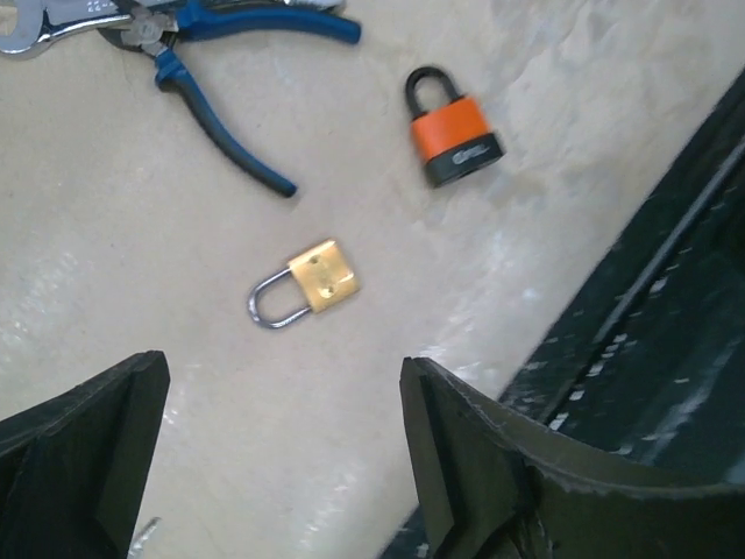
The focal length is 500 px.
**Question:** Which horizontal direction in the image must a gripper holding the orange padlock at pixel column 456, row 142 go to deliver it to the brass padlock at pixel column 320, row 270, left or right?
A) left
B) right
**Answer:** A

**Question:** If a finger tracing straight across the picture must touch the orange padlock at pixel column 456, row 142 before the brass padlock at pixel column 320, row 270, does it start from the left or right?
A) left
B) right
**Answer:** B

